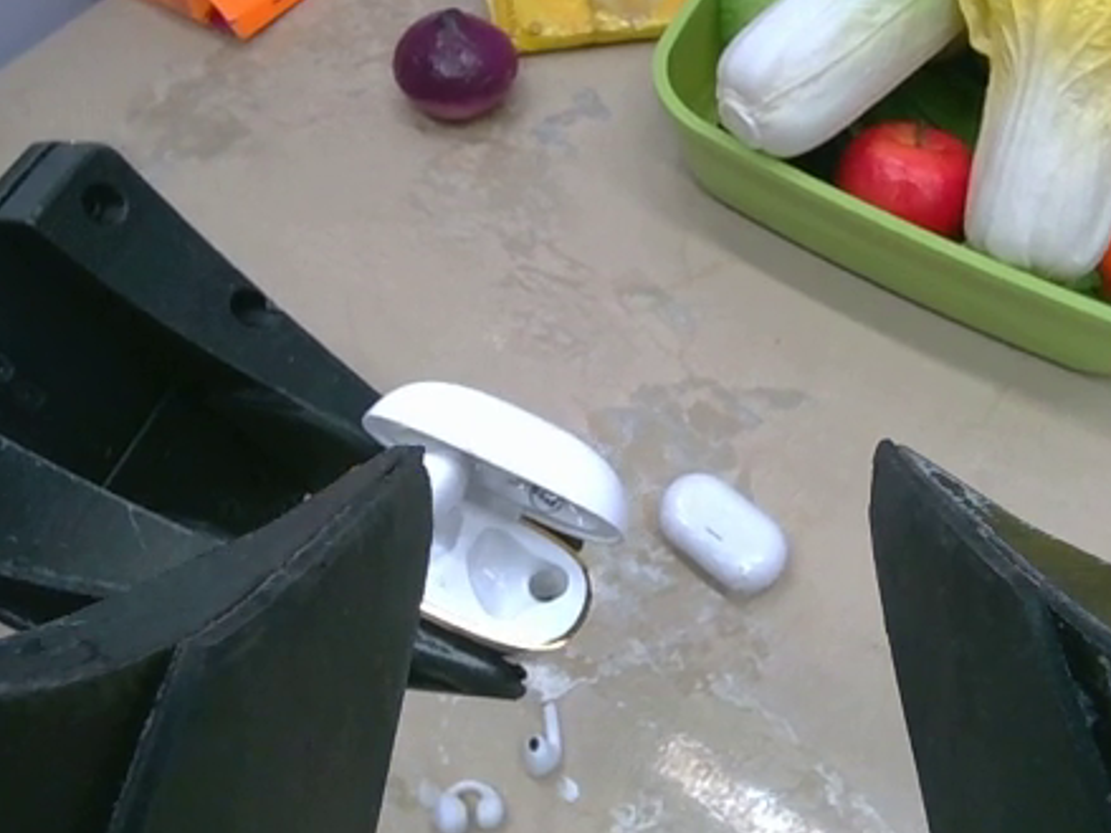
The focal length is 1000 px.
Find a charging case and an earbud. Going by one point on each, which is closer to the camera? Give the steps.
Charging case: pixel (522, 489), depth ≈ 18.3 cm
Earbud: pixel (449, 814), depth ≈ 41.3 cm
Compare the depths: 18.3 < 41.3
Closer to the camera: charging case
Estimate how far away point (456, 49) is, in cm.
60.5
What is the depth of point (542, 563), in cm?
19.1
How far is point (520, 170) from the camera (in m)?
0.619
